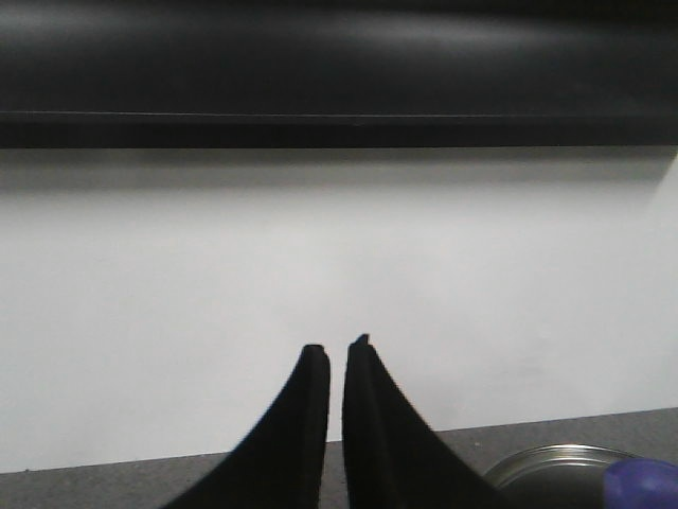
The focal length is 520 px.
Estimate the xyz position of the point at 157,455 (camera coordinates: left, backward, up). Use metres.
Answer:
(0.166, -0.480, -0.202)

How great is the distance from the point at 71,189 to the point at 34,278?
7.8 centimetres

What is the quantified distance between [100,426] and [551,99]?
451 millimetres

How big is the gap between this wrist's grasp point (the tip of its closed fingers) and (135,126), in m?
0.247

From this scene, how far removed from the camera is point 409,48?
344mm

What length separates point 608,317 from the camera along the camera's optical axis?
514mm

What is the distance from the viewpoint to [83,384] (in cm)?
43.9

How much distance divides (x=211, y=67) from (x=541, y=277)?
34.3 centimetres

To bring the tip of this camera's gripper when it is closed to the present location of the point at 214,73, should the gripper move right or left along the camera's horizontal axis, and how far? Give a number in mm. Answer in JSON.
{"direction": "left", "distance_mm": 76}

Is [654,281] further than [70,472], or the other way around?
[654,281]

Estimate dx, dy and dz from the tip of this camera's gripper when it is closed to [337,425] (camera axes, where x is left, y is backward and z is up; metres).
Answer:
(0.002, -0.388, -0.152)

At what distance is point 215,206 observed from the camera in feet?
1.330

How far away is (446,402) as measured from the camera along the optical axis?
520mm

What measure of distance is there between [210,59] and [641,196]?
39.2 centimetres

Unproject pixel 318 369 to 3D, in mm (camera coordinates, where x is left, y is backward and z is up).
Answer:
(4, -96, -25)

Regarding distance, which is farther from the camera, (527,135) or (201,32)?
(527,135)

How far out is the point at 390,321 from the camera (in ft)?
1.553

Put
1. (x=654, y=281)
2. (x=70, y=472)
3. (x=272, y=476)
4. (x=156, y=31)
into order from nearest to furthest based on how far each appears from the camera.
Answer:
(x=272, y=476)
(x=156, y=31)
(x=70, y=472)
(x=654, y=281)

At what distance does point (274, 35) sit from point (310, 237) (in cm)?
16.4

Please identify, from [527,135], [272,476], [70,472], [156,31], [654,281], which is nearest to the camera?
[272,476]

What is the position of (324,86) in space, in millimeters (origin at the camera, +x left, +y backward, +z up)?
(10, -334, 94)

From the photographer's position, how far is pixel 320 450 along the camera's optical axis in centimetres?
7.4

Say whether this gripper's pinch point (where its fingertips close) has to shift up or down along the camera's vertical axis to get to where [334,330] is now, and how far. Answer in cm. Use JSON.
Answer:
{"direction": "down", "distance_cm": 5.3}

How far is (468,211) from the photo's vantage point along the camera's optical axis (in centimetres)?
44.9

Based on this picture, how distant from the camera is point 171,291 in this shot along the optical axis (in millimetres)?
423

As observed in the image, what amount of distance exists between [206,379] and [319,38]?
0.983 feet
